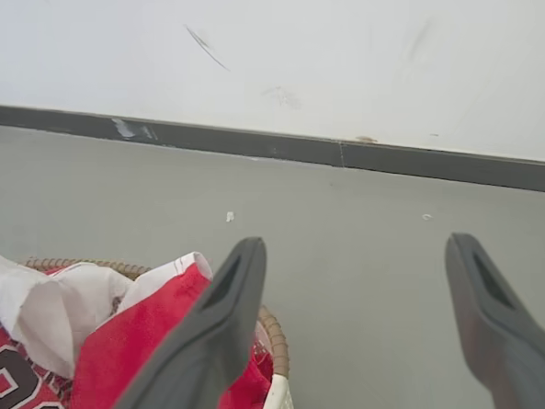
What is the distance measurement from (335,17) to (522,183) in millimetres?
289

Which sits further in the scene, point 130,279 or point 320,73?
point 320,73

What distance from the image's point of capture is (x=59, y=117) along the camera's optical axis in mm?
763

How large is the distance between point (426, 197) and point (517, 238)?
0.12 m

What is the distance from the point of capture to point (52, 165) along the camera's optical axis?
73.4 cm

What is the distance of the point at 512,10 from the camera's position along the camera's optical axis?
372 mm

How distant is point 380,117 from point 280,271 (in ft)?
0.70

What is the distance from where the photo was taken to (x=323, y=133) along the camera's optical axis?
577 millimetres

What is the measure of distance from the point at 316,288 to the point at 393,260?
92 mm

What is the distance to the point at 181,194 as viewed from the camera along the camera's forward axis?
0.63 meters

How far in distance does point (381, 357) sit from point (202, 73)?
394mm

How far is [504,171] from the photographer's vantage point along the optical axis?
0.50m

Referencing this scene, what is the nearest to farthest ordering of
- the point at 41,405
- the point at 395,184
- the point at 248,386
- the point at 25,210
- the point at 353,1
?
the point at 41,405, the point at 248,386, the point at 353,1, the point at 395,184, the point at 25,210

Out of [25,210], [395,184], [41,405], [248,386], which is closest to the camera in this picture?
[41,405]

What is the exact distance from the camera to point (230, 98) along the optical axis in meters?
0.59

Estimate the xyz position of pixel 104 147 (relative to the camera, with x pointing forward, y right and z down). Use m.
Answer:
(0.741, -0.257, -0.087)

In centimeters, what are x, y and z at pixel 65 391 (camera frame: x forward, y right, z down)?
(29.8, -13.2, 12.1)

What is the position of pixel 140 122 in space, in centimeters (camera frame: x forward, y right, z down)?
(69.7, -19.0, -11.9)

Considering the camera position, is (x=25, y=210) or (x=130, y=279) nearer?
(x=130, y=279)

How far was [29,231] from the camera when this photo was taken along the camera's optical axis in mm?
647

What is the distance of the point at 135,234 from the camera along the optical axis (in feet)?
1.97

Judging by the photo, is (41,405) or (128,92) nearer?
(41,405)

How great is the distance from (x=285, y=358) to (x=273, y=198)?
32.9cm
